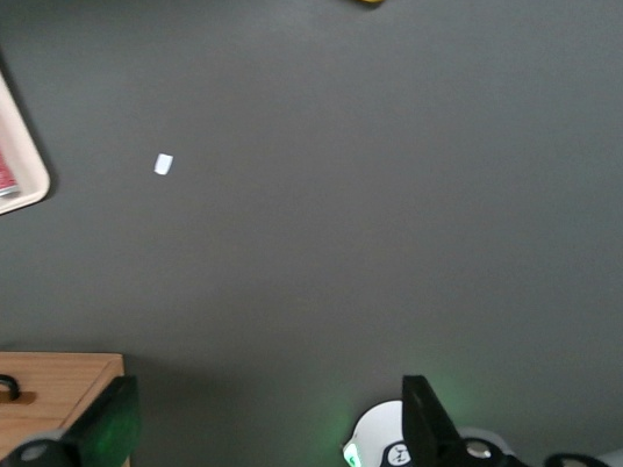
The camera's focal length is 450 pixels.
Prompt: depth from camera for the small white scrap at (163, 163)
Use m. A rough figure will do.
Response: 0.65 m

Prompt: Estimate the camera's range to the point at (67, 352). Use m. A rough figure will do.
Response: 0.70 m

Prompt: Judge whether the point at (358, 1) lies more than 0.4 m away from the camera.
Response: Yes

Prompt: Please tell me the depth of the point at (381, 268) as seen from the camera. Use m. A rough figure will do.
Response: 0.72 m

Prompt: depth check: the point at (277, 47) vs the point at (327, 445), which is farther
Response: The point at (327, 445)

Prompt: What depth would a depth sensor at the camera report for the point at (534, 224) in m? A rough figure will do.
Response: 0.73 m

